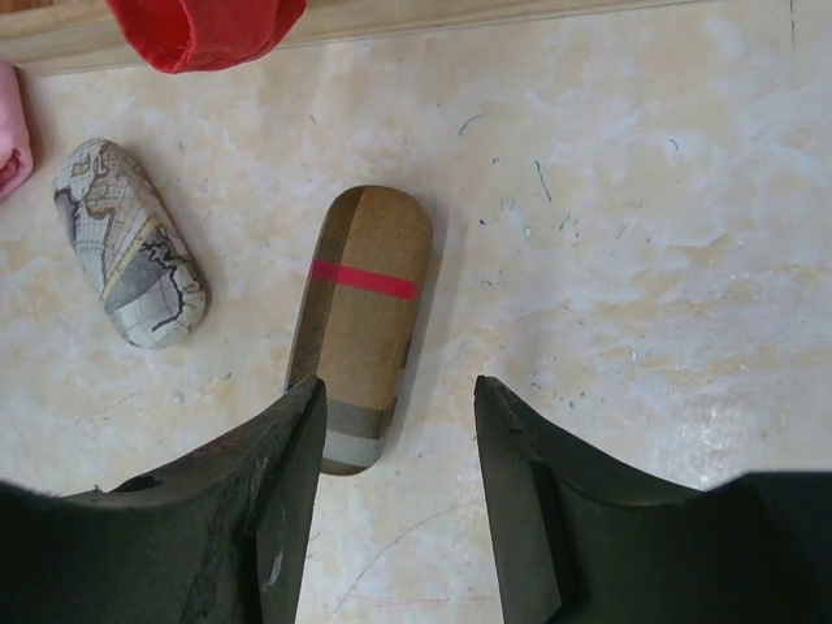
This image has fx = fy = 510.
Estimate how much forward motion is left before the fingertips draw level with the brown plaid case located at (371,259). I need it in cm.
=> That'd be 11.2 cm.
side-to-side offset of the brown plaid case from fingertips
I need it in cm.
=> 1.9 cm to the left.
